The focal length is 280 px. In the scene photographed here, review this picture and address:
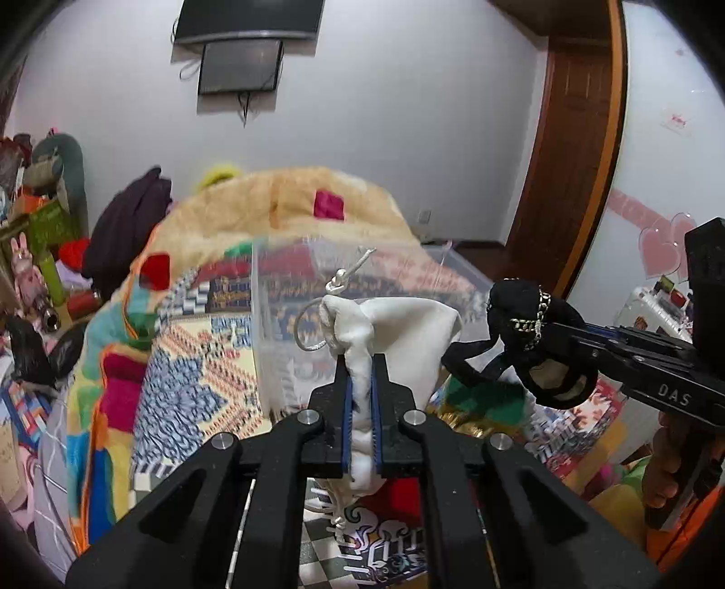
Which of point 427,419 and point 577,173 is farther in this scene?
point 577,173

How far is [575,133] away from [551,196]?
54.3cm

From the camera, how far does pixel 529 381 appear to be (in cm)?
15.5

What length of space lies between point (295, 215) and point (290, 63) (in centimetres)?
104.6

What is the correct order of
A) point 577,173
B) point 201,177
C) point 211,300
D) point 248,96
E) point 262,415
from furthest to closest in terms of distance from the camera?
1. point 577,173
2. point 201,177
3. point 248,96
4. point 211,300
5. point 262,415

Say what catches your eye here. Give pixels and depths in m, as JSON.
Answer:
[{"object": "white pouch", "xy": [398, 334], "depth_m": 0.131}]

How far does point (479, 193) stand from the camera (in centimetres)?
188.4

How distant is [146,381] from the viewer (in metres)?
0.189

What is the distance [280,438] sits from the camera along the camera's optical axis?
68 millimetres

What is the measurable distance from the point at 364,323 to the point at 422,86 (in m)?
1.739

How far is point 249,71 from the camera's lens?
0.917m

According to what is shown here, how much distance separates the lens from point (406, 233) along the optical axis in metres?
0.793

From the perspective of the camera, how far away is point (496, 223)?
2.119 m

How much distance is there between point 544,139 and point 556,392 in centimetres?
229.3

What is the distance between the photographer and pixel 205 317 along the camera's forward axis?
27.1 centimetres

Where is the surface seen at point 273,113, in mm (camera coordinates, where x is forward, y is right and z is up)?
(1152, -452, 911)

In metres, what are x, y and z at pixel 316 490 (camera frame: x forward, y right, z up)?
(0.149, -0.031, -0.131)

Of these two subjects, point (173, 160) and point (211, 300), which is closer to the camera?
point (211, 300)
